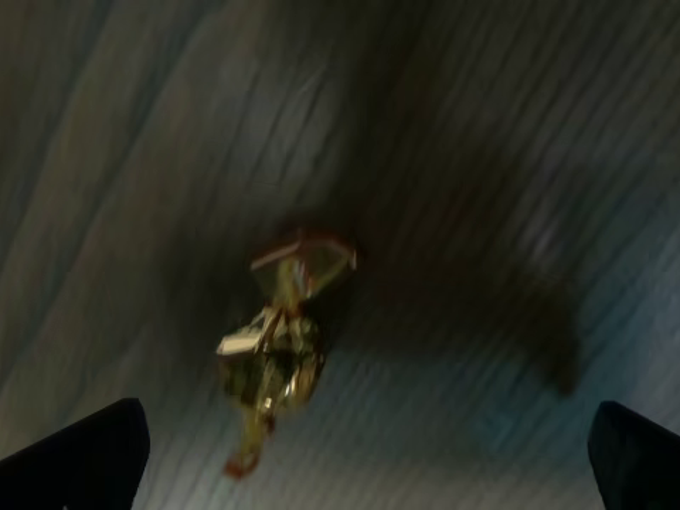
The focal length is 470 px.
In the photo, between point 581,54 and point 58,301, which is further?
point 58,301

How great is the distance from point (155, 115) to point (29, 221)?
4.3 cm

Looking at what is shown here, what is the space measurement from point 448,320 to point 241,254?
50 millimetres

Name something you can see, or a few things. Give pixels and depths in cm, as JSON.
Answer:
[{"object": "gold-wrapped candy", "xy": [275, 356], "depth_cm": 10.1}]

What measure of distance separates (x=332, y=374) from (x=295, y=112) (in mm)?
62

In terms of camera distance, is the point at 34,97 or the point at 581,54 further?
the point at 34,97

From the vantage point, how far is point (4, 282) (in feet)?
0.404

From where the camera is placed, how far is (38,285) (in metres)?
0.122

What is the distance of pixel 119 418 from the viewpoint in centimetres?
8.9

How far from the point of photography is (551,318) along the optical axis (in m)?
0.100

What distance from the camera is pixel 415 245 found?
3.94 inches

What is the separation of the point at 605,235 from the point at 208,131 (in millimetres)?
86

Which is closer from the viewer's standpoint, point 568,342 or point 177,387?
point 568,342

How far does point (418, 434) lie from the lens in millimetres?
116

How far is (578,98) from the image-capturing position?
0.279 ft

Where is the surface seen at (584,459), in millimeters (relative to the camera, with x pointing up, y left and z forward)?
(-51, -61, 110)

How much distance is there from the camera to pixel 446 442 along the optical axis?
0.378 ft

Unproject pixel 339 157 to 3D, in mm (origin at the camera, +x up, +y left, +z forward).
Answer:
(20, 0, 97)
